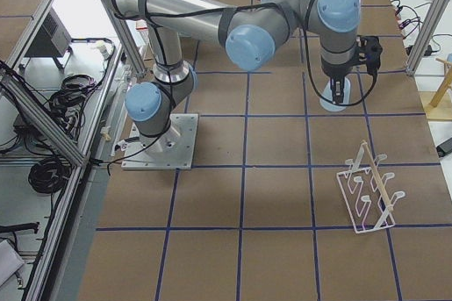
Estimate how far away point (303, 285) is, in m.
0.973
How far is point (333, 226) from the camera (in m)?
1.065
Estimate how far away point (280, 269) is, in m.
0.998
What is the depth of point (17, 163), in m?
1.963
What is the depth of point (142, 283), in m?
0.978
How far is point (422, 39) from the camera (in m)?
1.260
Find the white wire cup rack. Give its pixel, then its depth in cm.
(363, 186), 113.9 cm
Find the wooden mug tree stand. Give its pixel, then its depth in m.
(438, 103), 1.394 m
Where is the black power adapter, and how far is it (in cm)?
(442, 148), 128.0 cm
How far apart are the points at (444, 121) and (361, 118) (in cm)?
38.5
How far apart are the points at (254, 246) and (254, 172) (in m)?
0.276
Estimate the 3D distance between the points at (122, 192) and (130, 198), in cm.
4.0
